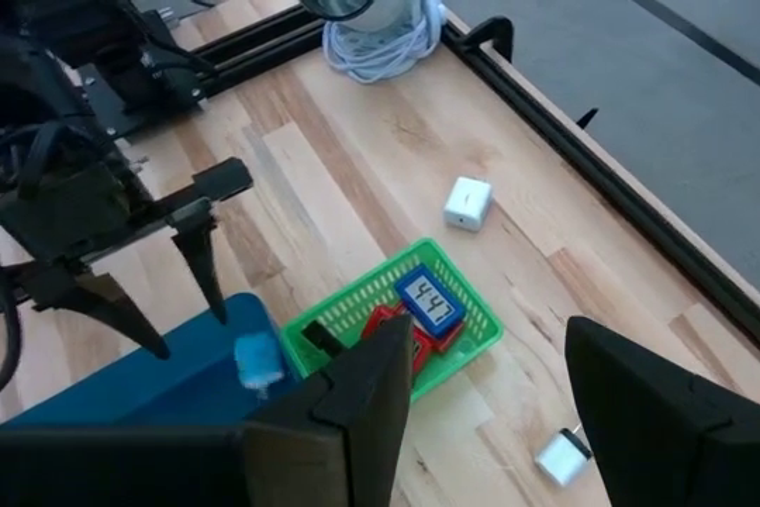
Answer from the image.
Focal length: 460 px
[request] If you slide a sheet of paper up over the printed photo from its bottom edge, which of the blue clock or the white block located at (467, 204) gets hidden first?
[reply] the blue clock
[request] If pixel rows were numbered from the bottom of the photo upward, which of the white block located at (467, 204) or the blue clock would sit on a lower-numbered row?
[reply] the blue clock
